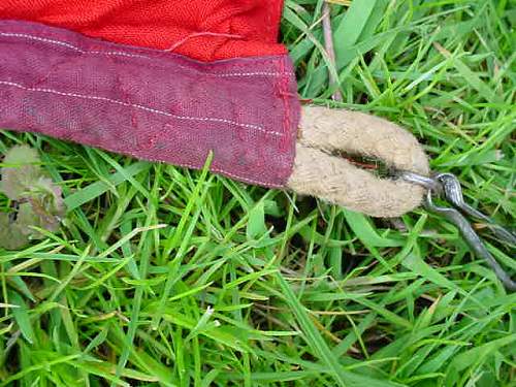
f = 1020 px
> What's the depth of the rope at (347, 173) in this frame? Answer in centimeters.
46.8
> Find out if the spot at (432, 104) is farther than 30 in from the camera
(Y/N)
N
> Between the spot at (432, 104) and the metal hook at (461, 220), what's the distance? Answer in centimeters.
6.4
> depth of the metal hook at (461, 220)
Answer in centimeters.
48.7
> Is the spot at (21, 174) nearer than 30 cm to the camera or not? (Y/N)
N
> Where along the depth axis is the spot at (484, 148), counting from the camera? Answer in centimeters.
50.1
